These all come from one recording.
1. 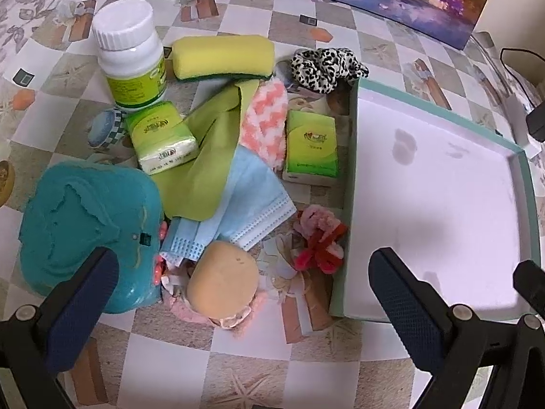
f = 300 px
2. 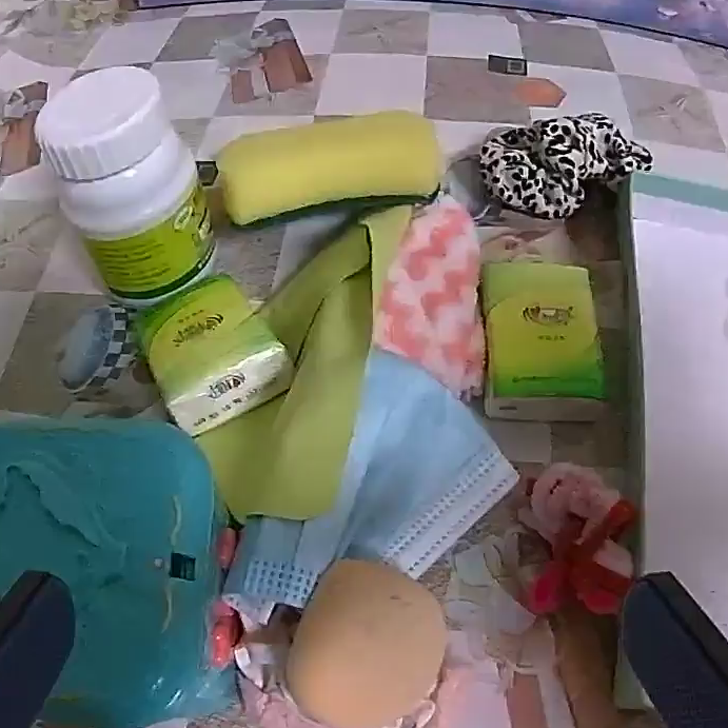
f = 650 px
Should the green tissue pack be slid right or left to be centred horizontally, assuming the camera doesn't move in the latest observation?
Left.

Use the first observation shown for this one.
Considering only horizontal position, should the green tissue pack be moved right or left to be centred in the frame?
Right.

